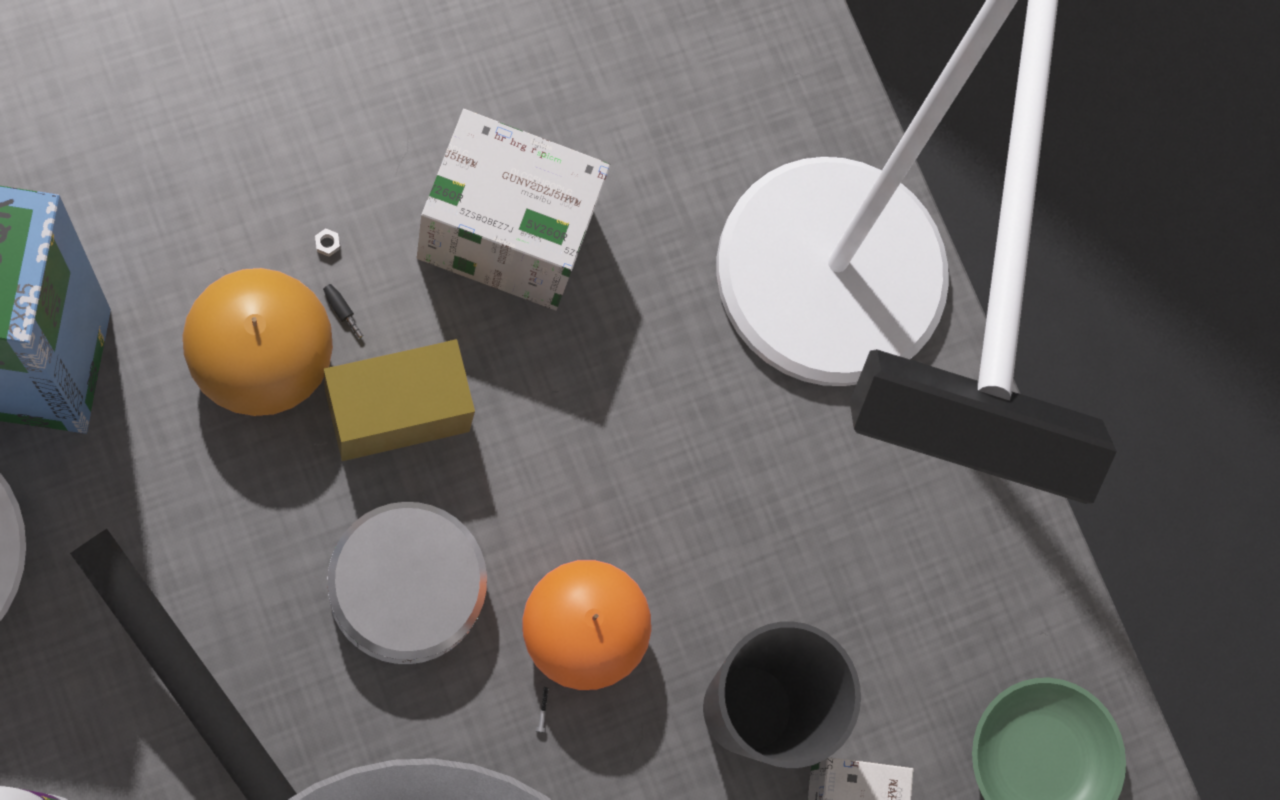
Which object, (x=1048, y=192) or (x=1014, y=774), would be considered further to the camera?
(x=1048, y=192)

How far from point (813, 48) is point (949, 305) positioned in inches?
7.00

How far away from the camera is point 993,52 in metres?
2.092

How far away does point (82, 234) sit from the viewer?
42.75 inches

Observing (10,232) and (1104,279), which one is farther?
(1104,279)

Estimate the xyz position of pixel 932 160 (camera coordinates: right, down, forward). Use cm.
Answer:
(31.0, -25.4, 205.3)

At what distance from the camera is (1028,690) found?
3.579 ft

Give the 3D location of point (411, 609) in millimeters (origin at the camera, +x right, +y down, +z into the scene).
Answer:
(-122, 112, 1031)

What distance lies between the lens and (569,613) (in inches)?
39.95

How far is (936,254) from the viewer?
1.138 m

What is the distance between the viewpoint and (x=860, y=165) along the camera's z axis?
1145 mm

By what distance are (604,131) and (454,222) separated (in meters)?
0.149

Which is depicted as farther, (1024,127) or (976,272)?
(976,272)

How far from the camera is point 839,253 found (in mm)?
1109

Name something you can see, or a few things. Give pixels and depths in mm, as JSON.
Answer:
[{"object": "bolt", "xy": [543, 712], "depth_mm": 1059}, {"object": "plug", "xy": [341, 308], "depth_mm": 1089}]

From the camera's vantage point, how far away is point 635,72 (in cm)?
115.6

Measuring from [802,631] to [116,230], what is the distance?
17.53 inches

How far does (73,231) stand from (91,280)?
0.236 feet
